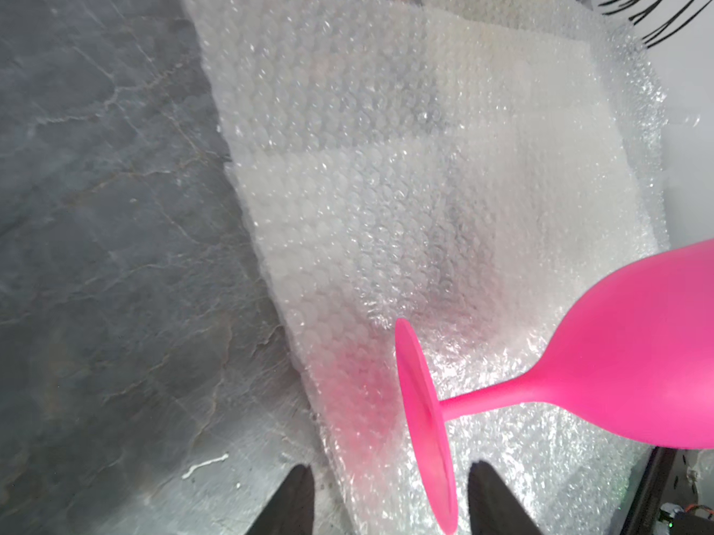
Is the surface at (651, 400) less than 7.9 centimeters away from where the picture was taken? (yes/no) no
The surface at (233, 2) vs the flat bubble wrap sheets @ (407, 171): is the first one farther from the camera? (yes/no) no
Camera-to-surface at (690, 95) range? 39.7 centimeters
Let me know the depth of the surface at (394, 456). 16.9 centimeters
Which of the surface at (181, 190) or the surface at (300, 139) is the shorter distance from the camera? the surface at (181, 190)
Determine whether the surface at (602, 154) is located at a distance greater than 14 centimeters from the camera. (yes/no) yes
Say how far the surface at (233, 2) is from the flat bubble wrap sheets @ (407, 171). 10.3 centimeters
